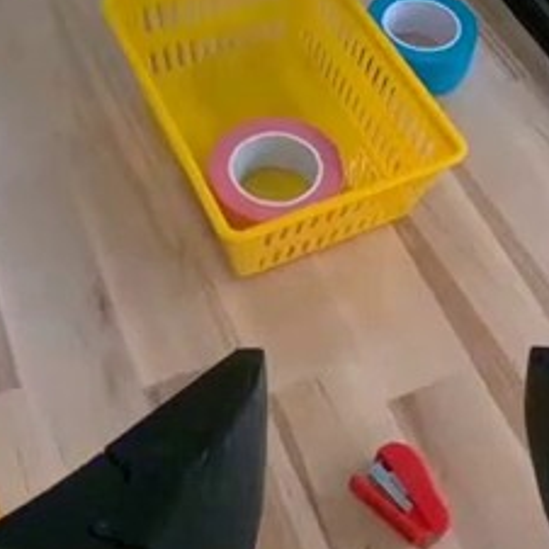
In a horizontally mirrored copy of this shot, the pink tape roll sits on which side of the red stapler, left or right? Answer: Right
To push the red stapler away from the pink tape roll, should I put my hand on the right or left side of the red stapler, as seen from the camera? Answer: Left
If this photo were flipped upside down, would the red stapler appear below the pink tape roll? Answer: No
